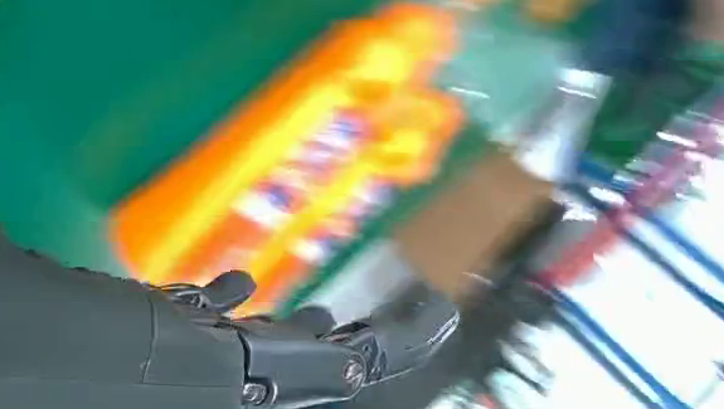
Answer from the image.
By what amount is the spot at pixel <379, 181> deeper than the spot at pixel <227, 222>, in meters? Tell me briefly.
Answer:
Roughly 0.103 m farther from the camera.
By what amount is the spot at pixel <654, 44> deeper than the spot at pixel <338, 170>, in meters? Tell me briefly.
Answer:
Roughly 0.293 m farther from the camera.
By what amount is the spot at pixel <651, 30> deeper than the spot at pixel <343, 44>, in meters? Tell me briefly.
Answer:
Roughly 0.312 m farther from the camera.
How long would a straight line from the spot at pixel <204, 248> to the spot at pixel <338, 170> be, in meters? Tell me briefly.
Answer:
About 0.108 m apart.
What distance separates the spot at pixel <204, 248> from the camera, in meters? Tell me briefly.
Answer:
Estimated at 0.347 m.
